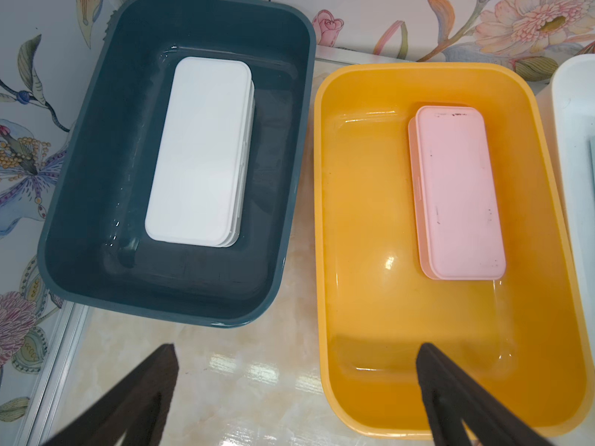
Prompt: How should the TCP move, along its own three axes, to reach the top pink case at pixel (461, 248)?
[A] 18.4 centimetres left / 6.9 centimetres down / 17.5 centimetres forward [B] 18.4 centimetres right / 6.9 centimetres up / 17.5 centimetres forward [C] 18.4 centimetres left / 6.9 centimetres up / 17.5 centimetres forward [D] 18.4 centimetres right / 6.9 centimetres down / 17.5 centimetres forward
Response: D

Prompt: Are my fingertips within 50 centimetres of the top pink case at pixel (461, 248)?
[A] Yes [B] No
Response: A

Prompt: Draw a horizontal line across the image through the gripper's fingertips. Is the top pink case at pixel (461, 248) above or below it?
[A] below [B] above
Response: B

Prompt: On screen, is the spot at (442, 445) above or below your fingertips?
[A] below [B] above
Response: A

